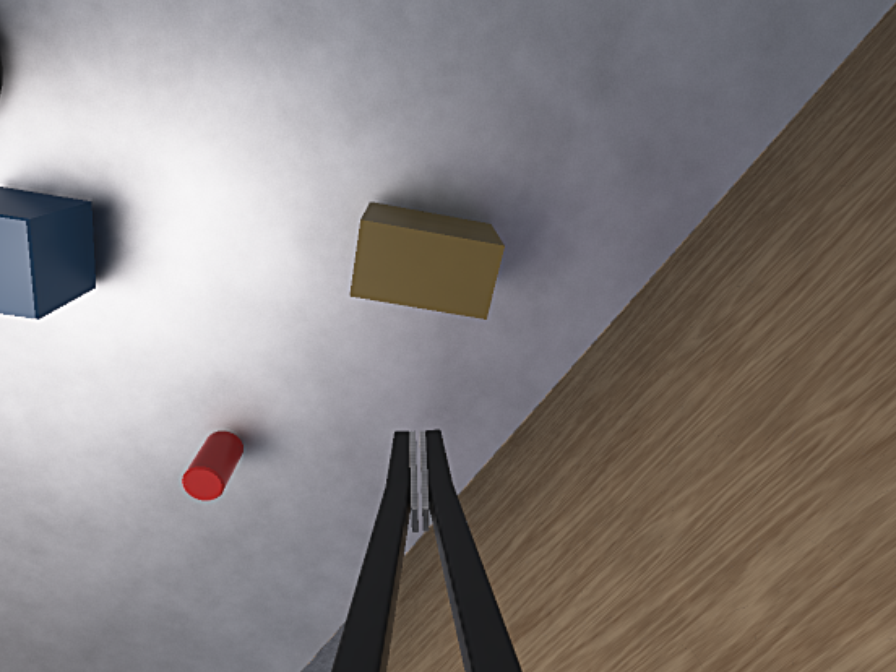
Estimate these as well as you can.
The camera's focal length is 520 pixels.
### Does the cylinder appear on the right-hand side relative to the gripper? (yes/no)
no

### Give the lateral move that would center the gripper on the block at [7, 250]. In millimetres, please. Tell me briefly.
Something like 211 mm left.

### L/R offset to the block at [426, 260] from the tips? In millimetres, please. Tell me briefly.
Something like 8 mm right.

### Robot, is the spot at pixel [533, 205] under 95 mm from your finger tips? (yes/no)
no

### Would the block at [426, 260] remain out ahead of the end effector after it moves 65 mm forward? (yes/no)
yes

